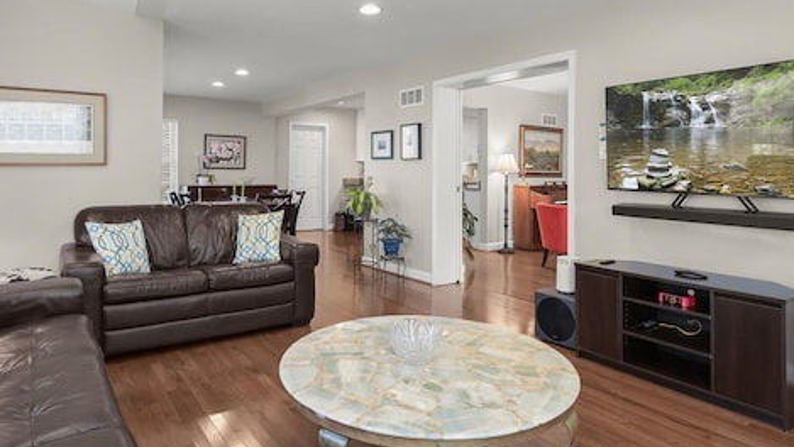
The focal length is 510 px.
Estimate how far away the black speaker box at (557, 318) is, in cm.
341.4
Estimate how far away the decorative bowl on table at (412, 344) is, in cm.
193.2
